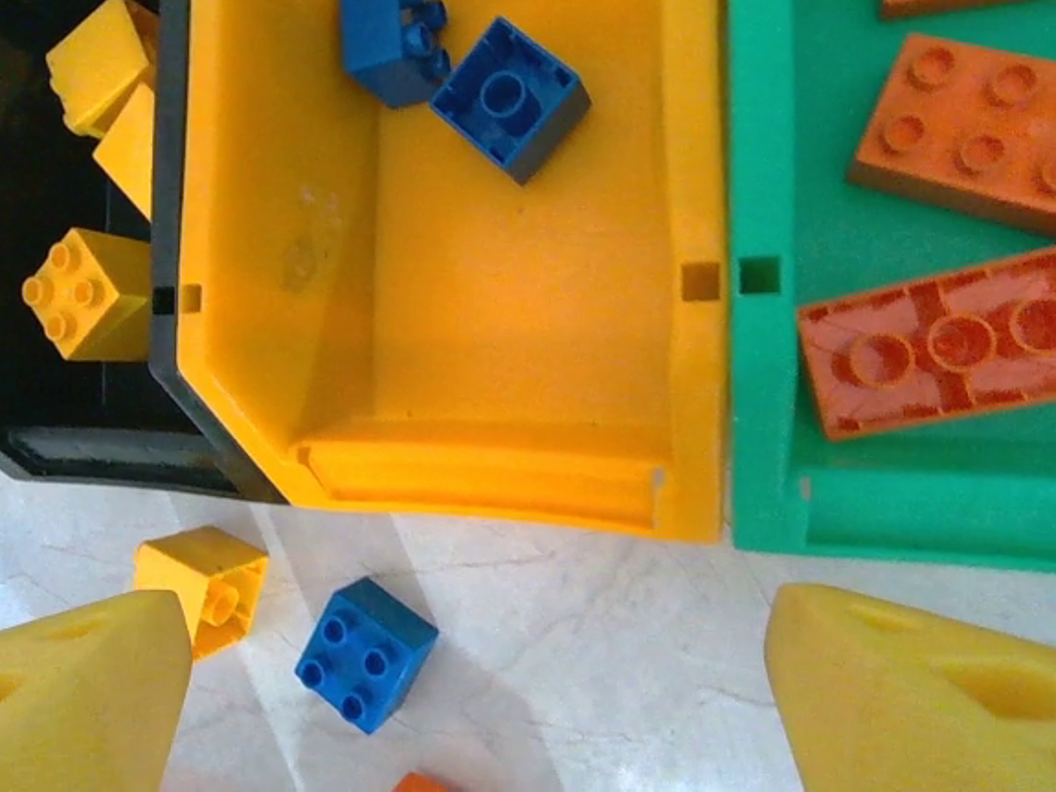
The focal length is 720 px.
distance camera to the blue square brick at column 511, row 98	20.6 centimetres
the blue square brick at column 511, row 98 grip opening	3.5 centimetres
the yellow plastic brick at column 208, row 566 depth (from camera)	23.1 centimetres
